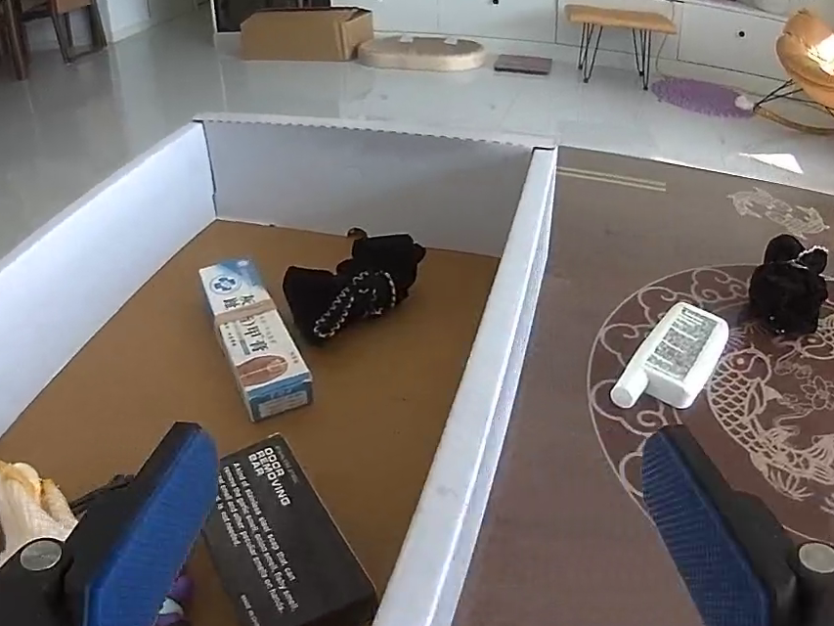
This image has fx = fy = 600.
**Question:** Compared with the black scrunchie, does the cream knitted toy have more room between it and the photo's top edge?
**Answer:** yes

**Question:** Suppose the image is mirrored top-to-bottom; is the black scrunchie then positioned higher in it than the cream knitted toy?
**Answer:** no

**Question:** If you covered the half of the photo that doesn't show the white bottle @ (x=675, y=359), which half would stay visible, right or left?
**Answer:** right

**Question:** Which vertical rule-of-thirds line is the cream knitted toy nearer to: left or right?
**Answer:** left

**Question:** Which side, right or left, should the arm veer to avoid clipping the blue-and-white ointment carton @ (x=256, y=349)?
**Answer:** right

